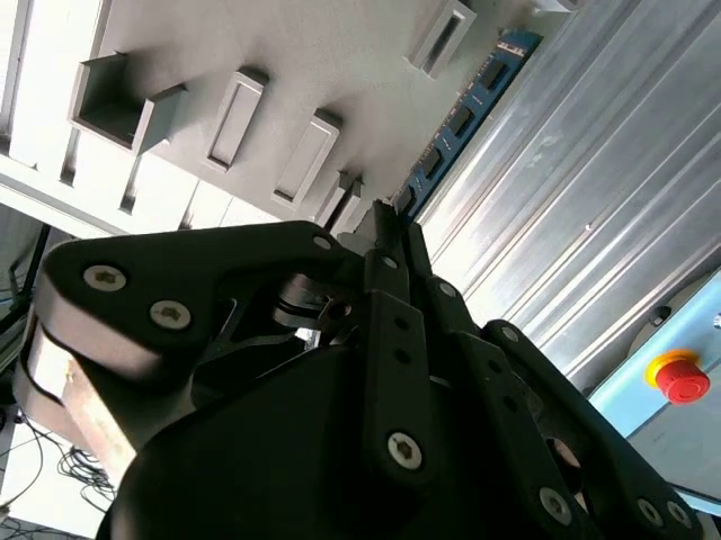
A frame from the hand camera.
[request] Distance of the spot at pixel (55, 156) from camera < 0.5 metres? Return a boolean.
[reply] true
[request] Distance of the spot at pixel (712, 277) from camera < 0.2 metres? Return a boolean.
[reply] false
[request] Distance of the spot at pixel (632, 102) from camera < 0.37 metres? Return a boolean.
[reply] true
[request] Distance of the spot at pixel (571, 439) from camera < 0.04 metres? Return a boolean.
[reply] false
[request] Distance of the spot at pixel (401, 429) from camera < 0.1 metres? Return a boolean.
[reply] true
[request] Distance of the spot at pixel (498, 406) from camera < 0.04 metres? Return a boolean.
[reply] false
